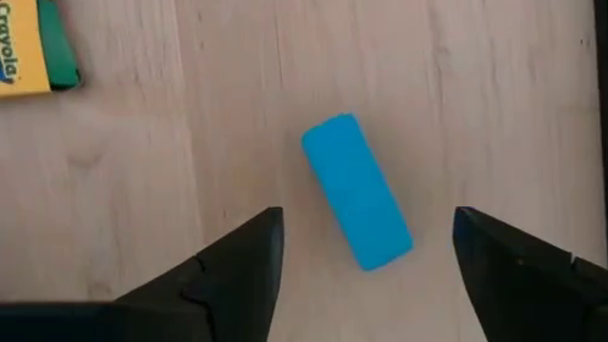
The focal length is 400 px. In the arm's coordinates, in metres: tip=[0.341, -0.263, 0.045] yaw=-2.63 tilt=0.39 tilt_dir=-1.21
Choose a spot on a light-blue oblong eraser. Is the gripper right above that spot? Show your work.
Light-blue oblong eraser: pixel (357, 191)
Spot straight below the gripper: (356, 207)
Error right in the image ≈ 0.000 m
Error up in the image ≈ 0.006 m
Image right, in the arm's axes = (cos(yaw), sin(yaw)) = (cos(-2.63), sin(-2.63)) = (-0.872, -0.490)
Image up, in the arm's axes = (-sin(yaw), cos(yaw)) = (0.490, -0.872)
Move = error right × image right + error up × image up = 0.000 × (-0.872, -0.490) + 0.006 × (0.490, -0.872) = (0.003, -0.005) m
New position = tip + move = (0.341, -0.263) + (0.003, -0.005) = (0.344, -0.268) m
Length of the move = √(0.003² + (-0.005)²) = 0.006 m
Lined up (within 0.02 m)? 0.006 < 0.02, so yes
